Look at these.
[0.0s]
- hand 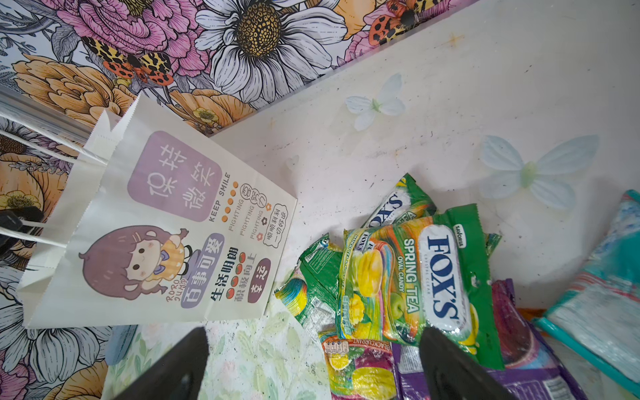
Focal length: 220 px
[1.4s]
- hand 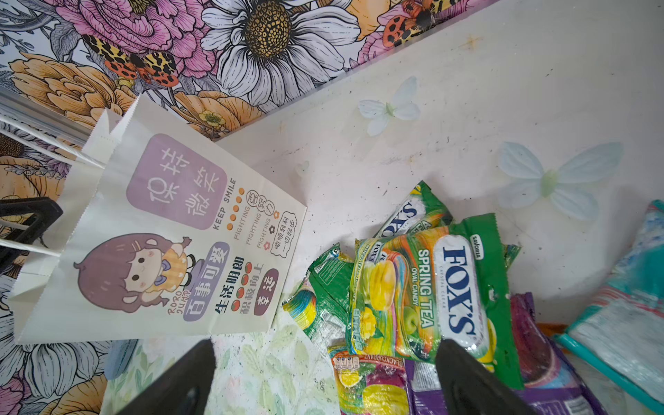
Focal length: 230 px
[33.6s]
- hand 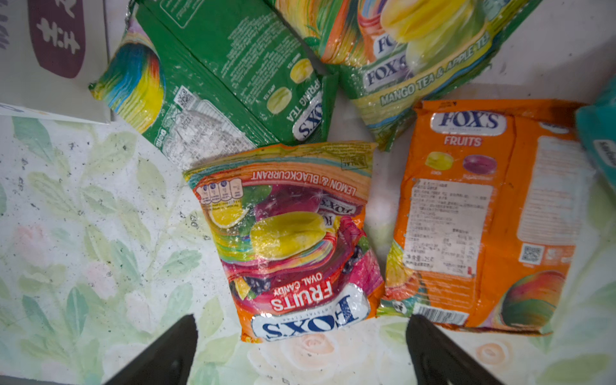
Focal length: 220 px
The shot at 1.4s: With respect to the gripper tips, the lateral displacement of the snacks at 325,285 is 3 millimetres left.
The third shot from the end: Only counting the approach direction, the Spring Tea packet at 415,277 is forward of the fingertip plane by 116 millimetres.
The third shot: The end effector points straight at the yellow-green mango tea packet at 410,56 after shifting 61 millimetres right and 102 millimetres up.
